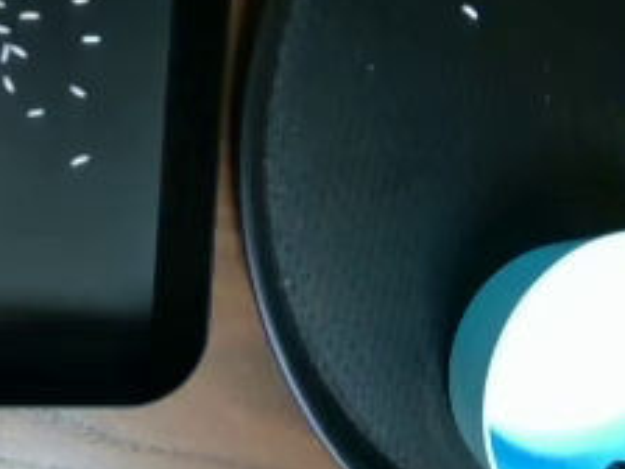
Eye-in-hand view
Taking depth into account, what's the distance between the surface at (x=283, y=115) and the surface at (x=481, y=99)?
8.2 centimetres
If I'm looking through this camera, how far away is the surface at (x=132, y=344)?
32.7 centimetres
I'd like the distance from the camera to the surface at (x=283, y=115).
33.4 centimetres
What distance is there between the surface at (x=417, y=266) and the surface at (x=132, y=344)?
11.5 centimetres
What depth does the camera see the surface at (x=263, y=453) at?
35.3 centimetres
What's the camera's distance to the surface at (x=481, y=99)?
36.6 centimetres
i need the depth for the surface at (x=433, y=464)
37.8 centimetres
